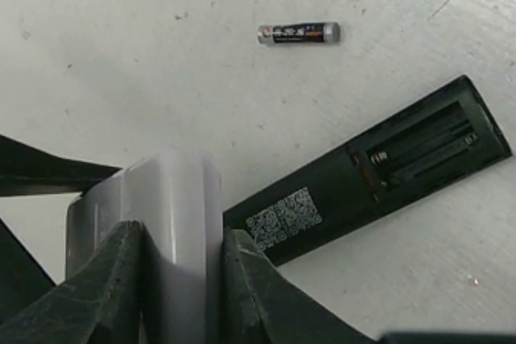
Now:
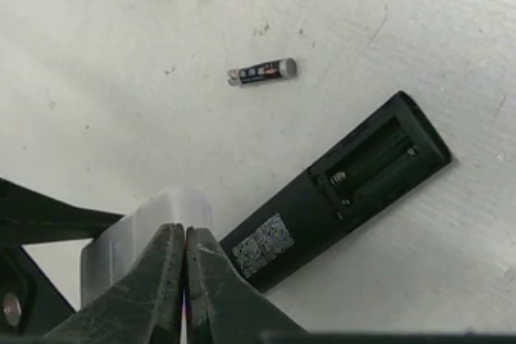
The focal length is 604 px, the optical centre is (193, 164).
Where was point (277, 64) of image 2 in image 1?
[320, 28]
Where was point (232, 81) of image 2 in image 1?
[263, 39]
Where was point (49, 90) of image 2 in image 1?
[24, 19]
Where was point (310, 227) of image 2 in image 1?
[341, 205]
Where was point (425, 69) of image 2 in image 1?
[491, 55]
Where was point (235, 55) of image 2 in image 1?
[266, 10]
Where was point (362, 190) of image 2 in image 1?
[407, 174]
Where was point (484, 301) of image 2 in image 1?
out of view
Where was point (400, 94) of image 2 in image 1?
[464, 78]
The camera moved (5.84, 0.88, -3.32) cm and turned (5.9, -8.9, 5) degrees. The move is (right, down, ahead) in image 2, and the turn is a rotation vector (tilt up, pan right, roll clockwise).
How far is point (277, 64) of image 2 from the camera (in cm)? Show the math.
Match in image 1: (320, 28)
Lens distortion: small
Corrected for the turn = (320, 28) rotated by (-5.9, 8.9, -5) degrees = (408, 73)
Shift in x = 408 - 277 = 131 px
Pixels from centre = 408 - 193 = 215 px
Depth = (focal length × move right - pixels from centre × move ahead) / shift = (604 × 5.84 - 215 × (-3.32)) / 131 = (3527.36 - (-713.8)) / 131 = 4241.16 / 131 = 32.4 cm
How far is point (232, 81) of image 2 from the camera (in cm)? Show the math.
Match in image 1: (263, 39)
Lens distortion: small
Corrected for the turn = (263, 39) rotated by (-5.9, 8.9, -5) degrees = (350, 90)
Shift in x = 350 - 232 = 118 px
Pixels from centre = 350 - 193 = 157 px
Depth = (focal length × move right - pixels from centre × move ahead) / shift = (604 × 5.84 - 157 × (-3.32)) / 118 = (3527.36 - (-521.24)) / 118 = 4048.6 / 118 = 34.3 cm
